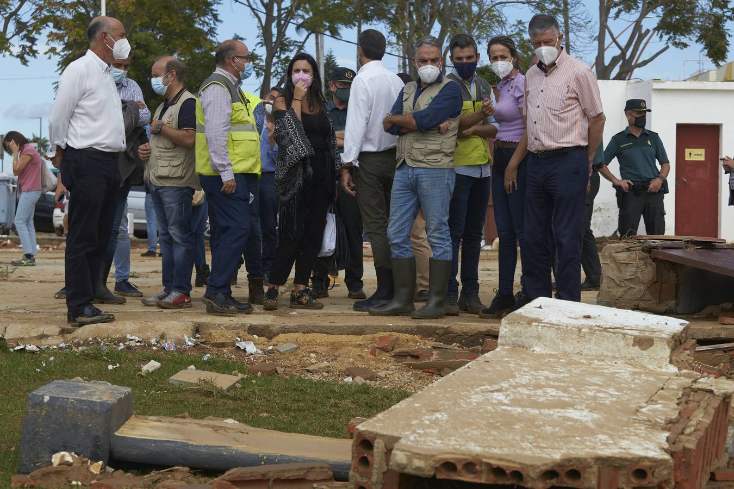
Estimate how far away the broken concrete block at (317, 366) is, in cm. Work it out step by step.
Opposite edges: (306, 370), (329, 363)
Real size ≈ 15.9 cm
Apparent size = sqrt((329 - 306)^2 + (370 - 363)^2) = 24 px
Focal length ≈ 890 px
Distance from the camera = focal length * real size / apparent size = 890 * 15.9 / 24 = 589.6 cm
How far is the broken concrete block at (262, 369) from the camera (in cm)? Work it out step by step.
Opposite edges: (247, 369), (277, 369)
Real size ≈ 19.0 cm
Apparent size = 277 - 247 = 30 px
Distance from the camera = focal length * real size / apparent size = 890 * 19.0 / 30 = 563.7 cm
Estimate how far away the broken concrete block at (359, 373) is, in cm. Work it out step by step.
Opposite edges: (344, 370), (376, 375)
Real size ≈ 20.0 cm
Apparent size = sqrt((376 - 344)^2 + (375 - 370)^2) = 32 px
Distance from the camera = focal length * real size / apparent size = 890 * 20.0 / 32 = 556.2 cm
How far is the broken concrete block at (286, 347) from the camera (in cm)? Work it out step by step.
Opposite edges: (275, 350), (298, 346)
Real size ≈ 15.6 cm
Apparent size = sqrt((298 - 275)^2 + (350 - 346)^2) = 23 px
Distance from the camera = focal length * real size / apparent size = 890 * 15.6 / 23 = 603.7 cm
